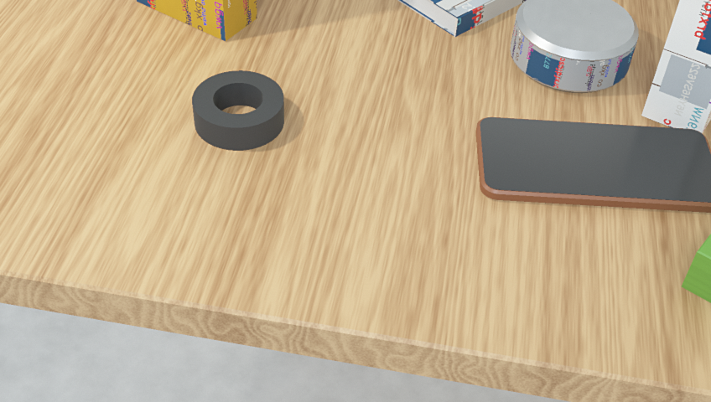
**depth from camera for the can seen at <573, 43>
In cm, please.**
The can seen at <573, 43> lies at roughly 63 cm from the camera.

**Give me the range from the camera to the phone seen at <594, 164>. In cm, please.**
In this image, the depth of the phone seen at <594, 164> is roughly 58 cm.

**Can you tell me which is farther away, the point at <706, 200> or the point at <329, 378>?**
From the camera's viewpoint, the farther of the point at <706, 200> and the point at <329, 378> is the point at <329, 378>.

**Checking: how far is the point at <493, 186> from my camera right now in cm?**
From the look of it, the point at <493, 186> is 56 cm from the camera.

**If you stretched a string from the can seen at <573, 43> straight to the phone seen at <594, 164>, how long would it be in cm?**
The distance from the can seen at <573, 43> to the phone seen at <594, 164> is 9 cm.

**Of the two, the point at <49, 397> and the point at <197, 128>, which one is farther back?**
Of the point at <49, 397> and the point at <197, 128>, the one with the larger depth is the point at <49, 397>.

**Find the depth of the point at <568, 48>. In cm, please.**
From where the picture was taken, the point at <568, 48> is about 62 cm away.

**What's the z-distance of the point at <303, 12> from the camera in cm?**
The distance between the camera and the point at <303, 12> comes out to 70 cm.

